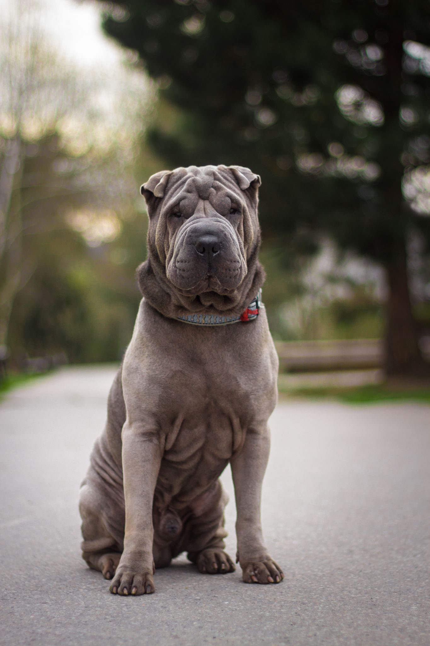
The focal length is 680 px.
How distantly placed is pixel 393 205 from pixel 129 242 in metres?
21.1

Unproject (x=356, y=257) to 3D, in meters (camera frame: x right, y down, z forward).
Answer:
(2.76, -1.27, 13.30)

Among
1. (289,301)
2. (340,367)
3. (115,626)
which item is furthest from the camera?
(289,301)

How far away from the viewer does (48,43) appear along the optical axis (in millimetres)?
19281

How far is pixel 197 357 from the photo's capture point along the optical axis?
296 centimetres

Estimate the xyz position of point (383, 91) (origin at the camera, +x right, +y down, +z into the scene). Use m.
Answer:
(3.27, -4.48, 13.19)

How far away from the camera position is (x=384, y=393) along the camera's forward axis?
12867 mm

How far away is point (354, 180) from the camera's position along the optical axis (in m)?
12.8

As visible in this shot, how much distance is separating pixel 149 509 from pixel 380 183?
1122cm

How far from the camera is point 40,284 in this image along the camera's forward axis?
28797 millimetres

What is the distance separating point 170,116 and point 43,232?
27.7ft

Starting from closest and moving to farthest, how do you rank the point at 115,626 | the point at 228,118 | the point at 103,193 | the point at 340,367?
the point at 115,626 → the point at 228,118 → the point at 340,367 → the point at 103,193

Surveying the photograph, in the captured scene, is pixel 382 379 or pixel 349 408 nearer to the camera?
pixel 349 408

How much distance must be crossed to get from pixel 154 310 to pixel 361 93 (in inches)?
471

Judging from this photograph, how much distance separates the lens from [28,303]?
28.5 metres

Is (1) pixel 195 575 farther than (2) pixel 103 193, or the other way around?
(2) pixel 103 193

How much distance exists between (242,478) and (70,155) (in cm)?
2200

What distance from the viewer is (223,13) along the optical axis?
12836 mm

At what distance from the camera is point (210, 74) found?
513 inches

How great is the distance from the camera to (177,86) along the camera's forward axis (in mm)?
13836

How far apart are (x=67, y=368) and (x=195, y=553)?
84.2 ft

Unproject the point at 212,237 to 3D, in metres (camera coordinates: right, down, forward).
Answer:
(-0.01, -0.34, 2.70)
